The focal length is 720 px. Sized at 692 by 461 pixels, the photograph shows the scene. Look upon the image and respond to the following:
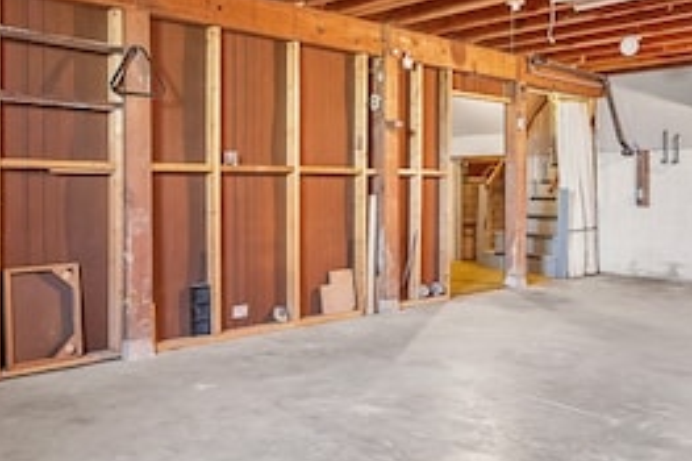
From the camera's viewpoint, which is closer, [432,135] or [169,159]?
[169,159]

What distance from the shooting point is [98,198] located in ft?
14.5

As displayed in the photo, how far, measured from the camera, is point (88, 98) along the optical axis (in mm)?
4347

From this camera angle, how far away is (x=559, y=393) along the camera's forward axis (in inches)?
138

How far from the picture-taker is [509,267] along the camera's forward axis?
289 inches

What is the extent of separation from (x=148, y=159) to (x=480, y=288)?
12.8 feet

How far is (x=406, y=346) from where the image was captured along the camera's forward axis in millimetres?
4661

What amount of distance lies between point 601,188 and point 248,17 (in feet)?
16.7

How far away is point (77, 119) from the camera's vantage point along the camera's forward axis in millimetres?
4321

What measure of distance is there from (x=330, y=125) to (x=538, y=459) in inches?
137

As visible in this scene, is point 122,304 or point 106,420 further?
point 122,304

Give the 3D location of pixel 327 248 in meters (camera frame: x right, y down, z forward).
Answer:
(-0.12, 0.13, 5.62)

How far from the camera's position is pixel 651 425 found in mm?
2991

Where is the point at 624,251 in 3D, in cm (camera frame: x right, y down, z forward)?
(327, 24, 819)

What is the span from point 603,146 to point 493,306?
10.7ft

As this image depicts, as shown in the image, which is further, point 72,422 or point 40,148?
point 40,148

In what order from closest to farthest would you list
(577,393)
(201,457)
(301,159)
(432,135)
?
1. (201,457)
2. (577,393)
3. (301,159)
4. (432,135)

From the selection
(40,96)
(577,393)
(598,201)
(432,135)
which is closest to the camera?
(577,393)

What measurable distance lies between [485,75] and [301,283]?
2896 mm

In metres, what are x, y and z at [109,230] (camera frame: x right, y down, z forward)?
(-1.38, -0.01, 4.45)

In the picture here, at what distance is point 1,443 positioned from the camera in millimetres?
2993

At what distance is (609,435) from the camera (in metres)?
2.88

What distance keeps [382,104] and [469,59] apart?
1.31 m
